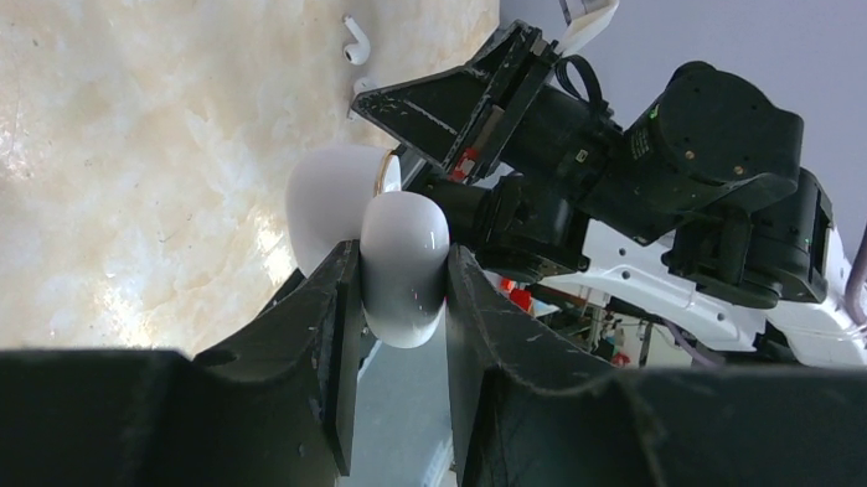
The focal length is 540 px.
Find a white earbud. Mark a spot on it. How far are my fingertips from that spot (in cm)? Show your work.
Where the fingertips would meet: pixel (400, 259), depth ≈ 14.9 cm
White earbud: pixel (357, 50), depth ≈ 37.1 cm
Forward = object depth − fingertip depth = 37.1 − 14.9 = 22.2 cm
Right of the fingertips ≈ -3.0 cm
Down from the fingertips ≈ -11.6 cm
Distance = √(forward² + right² + down²) = √(22.2² + (-3.0)² + (-11.6)²) = 25.2 cm
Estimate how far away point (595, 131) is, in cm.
30.4
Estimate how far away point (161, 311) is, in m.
0.263
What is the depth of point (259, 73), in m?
0.289
